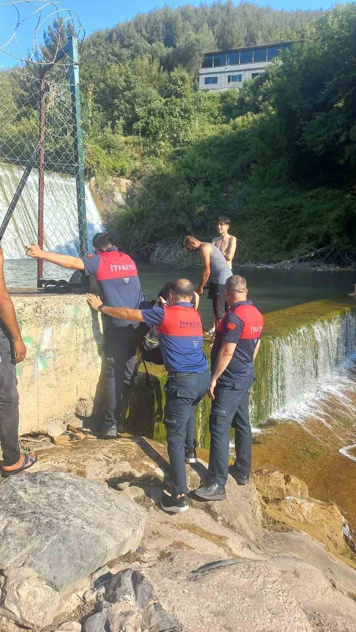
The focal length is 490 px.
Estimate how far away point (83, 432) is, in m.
4.56
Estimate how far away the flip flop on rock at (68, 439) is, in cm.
439.1
